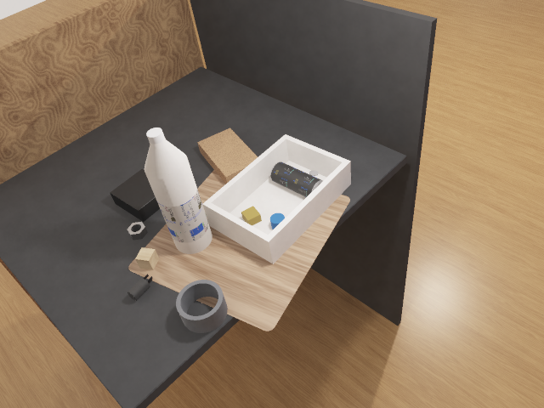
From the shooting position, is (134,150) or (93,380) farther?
(93,380)

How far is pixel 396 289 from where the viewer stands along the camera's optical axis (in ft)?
5.64

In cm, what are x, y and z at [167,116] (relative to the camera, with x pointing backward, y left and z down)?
(-150.8, 32.8, -27.2)

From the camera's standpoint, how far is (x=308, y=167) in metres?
1.24

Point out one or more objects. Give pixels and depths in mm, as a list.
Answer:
- can (294, 178): 1155 mm
- block (252, 216): 1121 mm
- cube (147, 258): 1060 mm
- box (226, 154): 1276 mm

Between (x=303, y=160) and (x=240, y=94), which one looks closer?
(x=303, y=160)

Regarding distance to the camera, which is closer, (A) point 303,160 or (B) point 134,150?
(A) point 303,160

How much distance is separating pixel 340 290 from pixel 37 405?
125.1 cm

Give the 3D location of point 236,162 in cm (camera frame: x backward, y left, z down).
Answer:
(-124.6, 9.1, -10.6)

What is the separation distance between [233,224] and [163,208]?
0.15 meters

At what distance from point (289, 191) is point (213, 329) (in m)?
0.40

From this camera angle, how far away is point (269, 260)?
1.05m

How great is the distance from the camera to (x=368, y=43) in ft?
3.81

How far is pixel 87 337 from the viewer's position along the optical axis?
0.98 metres

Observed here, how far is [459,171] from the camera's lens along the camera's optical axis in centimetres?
241.8

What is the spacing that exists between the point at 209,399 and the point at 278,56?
121.8 centimetres

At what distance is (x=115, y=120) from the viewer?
153.2 centimetres

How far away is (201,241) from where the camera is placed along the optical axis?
3.556 feet
